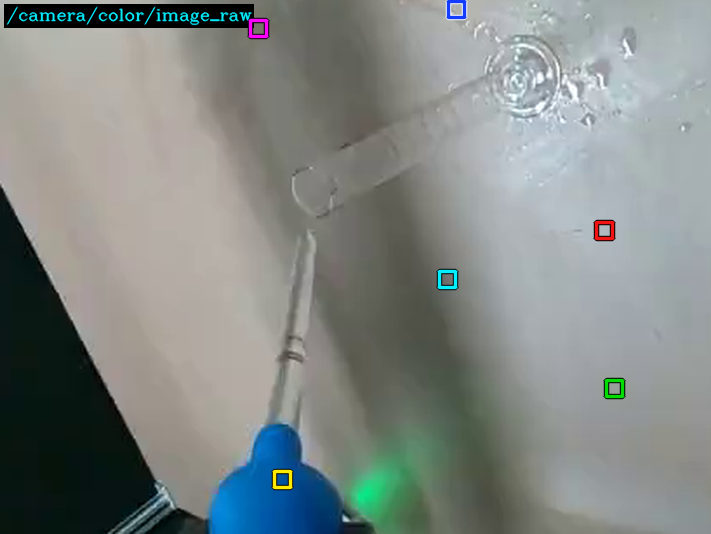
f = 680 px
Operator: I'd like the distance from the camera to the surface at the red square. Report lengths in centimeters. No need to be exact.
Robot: 54 cm
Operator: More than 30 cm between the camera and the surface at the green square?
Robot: yes
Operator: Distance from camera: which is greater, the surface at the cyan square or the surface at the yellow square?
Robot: the surface at the cyan square
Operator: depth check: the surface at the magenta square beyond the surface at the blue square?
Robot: yes
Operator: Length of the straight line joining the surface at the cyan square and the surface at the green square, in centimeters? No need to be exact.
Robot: 18 cm
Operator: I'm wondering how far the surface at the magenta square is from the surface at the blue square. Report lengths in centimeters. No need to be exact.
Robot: 24 cm
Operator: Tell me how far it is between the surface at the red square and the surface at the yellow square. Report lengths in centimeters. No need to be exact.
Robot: 46 cm
